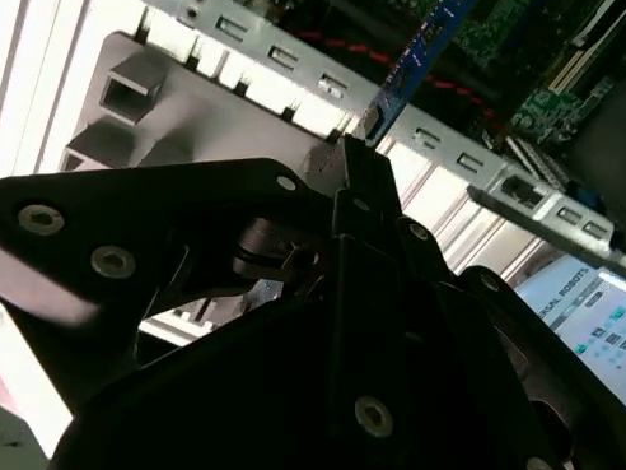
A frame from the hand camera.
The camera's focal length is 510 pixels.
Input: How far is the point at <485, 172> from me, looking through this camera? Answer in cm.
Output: 21.0 cm
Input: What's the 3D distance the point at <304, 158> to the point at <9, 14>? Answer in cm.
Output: 23.4 cm
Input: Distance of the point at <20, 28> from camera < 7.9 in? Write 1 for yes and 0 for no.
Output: 0
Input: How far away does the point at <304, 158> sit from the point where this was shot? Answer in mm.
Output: 393 mm
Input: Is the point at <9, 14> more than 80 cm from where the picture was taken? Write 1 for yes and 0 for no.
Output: 0
